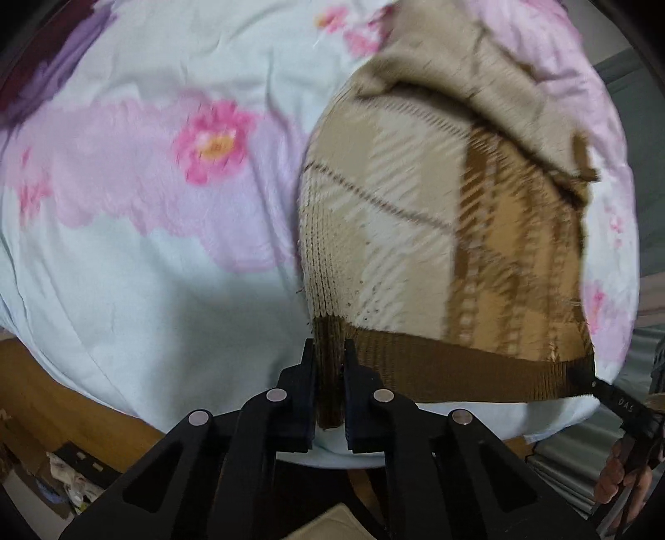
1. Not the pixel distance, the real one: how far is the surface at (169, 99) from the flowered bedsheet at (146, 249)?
13.3cm
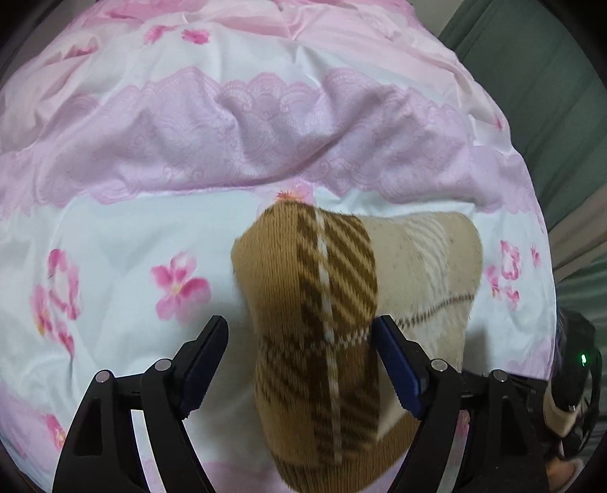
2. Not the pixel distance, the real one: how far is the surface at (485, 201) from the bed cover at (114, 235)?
40.6cm
